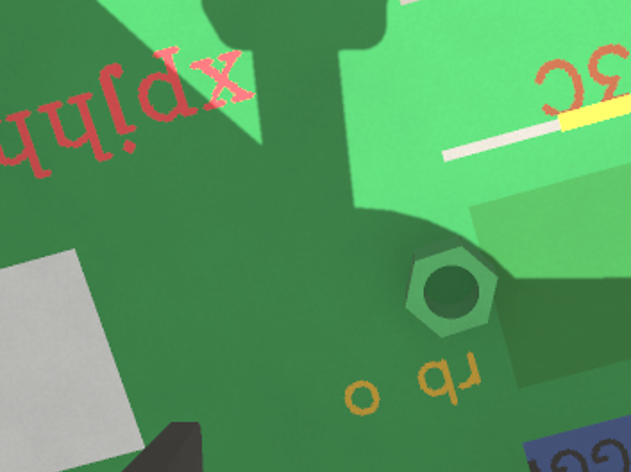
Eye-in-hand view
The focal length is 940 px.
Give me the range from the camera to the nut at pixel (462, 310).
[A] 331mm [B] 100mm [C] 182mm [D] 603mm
C
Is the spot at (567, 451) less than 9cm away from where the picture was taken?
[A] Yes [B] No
B
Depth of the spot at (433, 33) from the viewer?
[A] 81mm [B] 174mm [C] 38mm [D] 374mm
B
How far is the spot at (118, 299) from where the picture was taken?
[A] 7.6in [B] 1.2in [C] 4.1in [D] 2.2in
A
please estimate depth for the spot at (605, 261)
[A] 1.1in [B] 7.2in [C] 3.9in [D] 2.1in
B
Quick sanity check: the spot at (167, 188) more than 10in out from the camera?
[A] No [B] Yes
A
